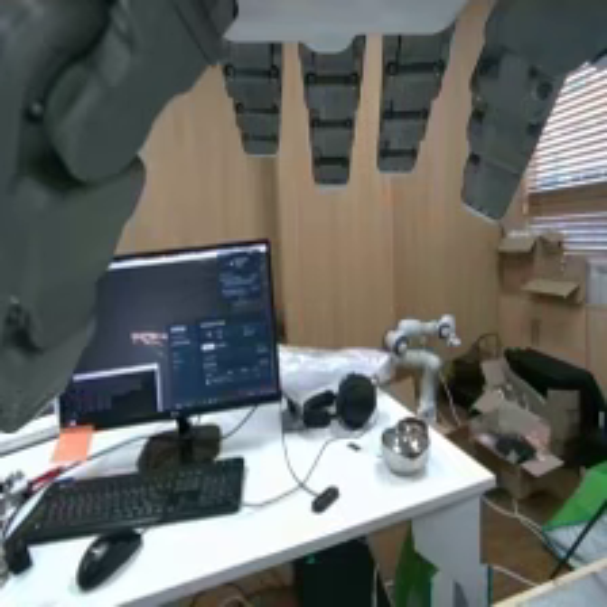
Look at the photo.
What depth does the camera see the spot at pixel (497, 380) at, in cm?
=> It's about 261.2 centimeters away.
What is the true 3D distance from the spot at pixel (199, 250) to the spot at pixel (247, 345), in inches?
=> Looks like 9.0 inches.
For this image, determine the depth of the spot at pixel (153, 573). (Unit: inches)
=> Estimated at 24.7 inches.
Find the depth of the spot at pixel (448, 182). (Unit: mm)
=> Approximately 3152 millimeters.
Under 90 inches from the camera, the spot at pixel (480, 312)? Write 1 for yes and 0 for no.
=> 0
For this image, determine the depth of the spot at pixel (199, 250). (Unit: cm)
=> 97.7 centimeters or so.
